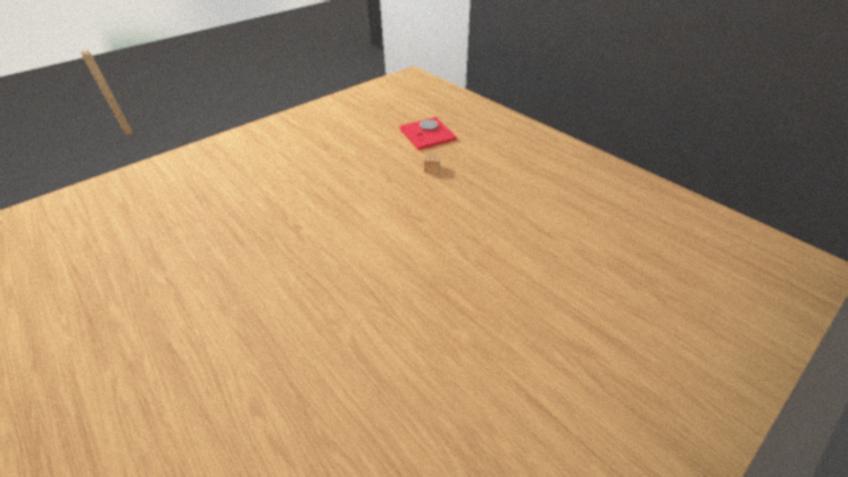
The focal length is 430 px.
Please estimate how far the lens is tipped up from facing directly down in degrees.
47
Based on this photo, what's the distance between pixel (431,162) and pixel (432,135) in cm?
14.3
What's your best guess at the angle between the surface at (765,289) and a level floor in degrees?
0
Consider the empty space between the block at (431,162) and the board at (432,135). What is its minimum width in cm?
6.1
